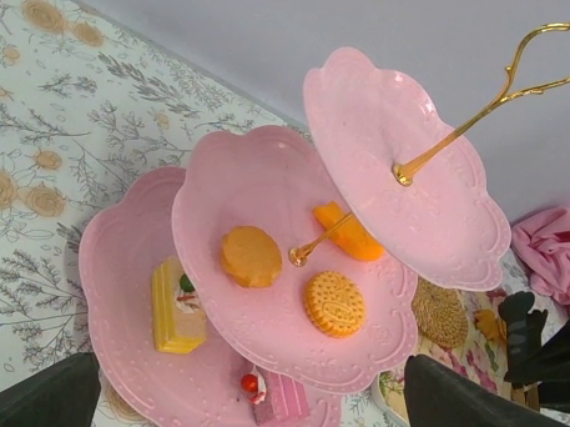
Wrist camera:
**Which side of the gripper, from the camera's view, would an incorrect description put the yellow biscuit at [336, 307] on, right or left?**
Left

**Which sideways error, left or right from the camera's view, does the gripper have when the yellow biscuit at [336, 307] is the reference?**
Left

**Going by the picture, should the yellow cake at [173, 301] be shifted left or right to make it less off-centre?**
Right

